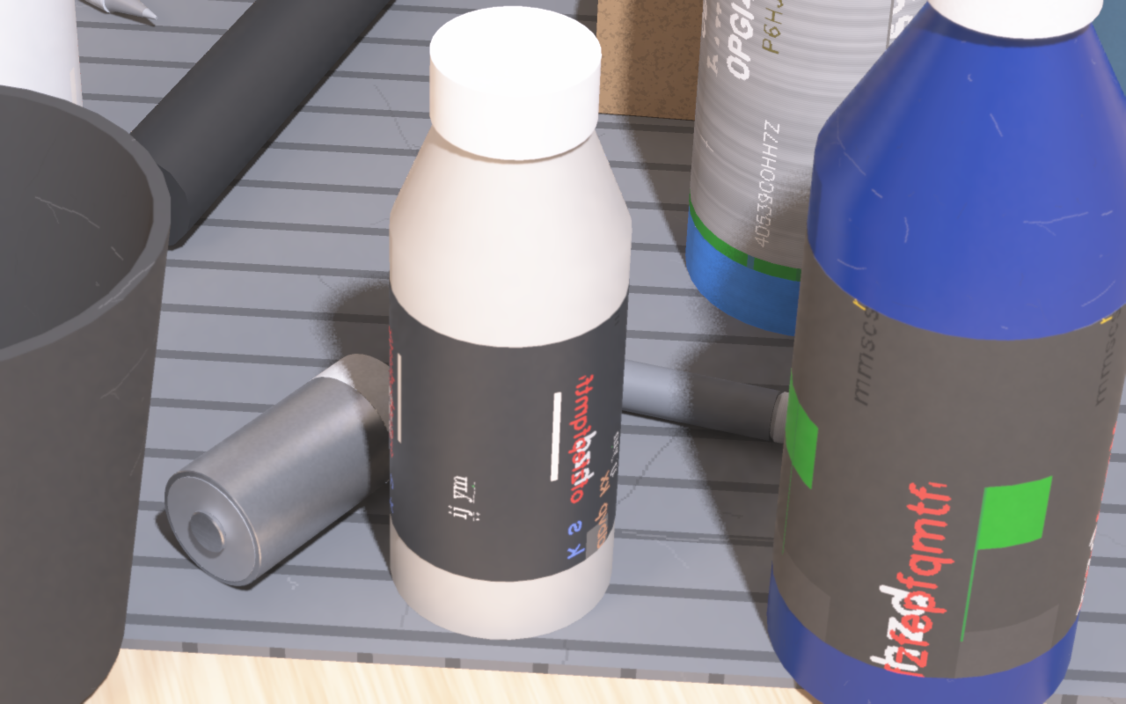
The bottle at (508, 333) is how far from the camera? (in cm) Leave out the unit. 52
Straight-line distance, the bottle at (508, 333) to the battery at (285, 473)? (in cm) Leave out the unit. 7
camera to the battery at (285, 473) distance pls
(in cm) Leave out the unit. 56
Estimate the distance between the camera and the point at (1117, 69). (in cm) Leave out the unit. 62
